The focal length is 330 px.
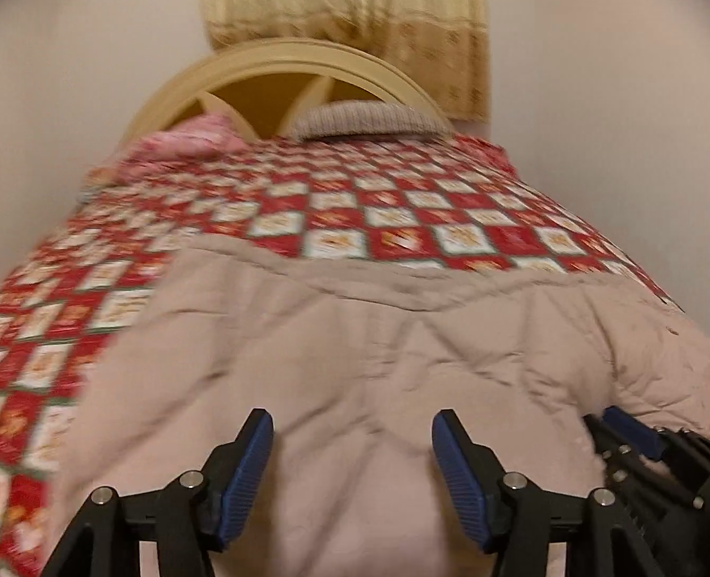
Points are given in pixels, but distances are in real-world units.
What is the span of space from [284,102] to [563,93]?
147.7 centimetres

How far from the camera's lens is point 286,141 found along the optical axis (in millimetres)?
1318

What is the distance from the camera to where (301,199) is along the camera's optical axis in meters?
0.624

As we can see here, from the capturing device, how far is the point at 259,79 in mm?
1264

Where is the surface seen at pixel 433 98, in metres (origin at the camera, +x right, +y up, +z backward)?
(0.396, 0.973, -1.422)

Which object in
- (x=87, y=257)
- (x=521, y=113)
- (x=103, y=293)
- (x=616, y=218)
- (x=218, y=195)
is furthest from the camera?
(x=521, y=113)

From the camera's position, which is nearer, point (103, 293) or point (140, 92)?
point (103, 293)

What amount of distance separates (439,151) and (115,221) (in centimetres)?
114.3

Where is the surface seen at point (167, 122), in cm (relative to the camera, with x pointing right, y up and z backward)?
(-92.2, 86.7, -128.4)

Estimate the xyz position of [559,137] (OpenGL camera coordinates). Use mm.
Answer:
(1130, 882, -1421)

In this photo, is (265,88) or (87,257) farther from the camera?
(265,88)

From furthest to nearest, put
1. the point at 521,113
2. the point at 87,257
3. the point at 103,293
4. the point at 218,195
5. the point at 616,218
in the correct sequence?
the point at 521,113
the point at 616,218
the point at 218,195
the point at 87,257
the point at 103,293

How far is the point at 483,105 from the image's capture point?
1442 mm

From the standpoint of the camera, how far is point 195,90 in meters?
1.227

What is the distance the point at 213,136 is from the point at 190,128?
19.2 centimetres

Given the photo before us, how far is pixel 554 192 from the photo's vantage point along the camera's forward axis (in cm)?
156.9

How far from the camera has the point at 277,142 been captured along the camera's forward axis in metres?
1.322

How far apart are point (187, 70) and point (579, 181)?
2025mm

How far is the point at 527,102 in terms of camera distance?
146.4 cm

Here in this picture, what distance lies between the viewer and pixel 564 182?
4.824ft

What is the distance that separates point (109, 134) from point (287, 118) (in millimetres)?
998

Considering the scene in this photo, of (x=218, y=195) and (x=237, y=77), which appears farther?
(x=237, y=77)

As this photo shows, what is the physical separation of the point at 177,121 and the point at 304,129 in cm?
72.0
